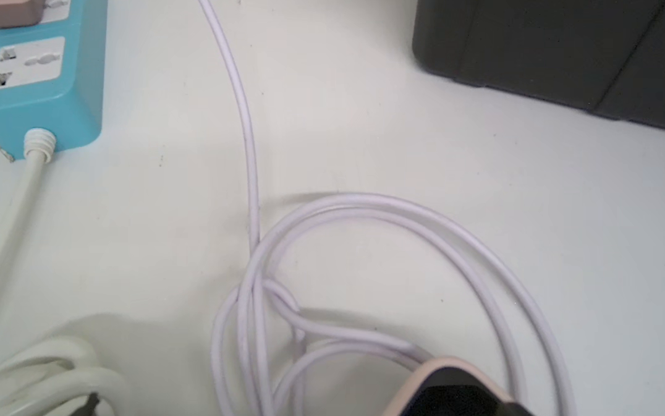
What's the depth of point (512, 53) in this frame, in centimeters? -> 21 cm
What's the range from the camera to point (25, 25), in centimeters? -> 21 cm
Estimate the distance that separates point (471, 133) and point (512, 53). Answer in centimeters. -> 4 cm
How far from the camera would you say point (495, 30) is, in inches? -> 8 in
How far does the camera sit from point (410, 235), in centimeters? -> 19 cm
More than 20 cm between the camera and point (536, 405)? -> No
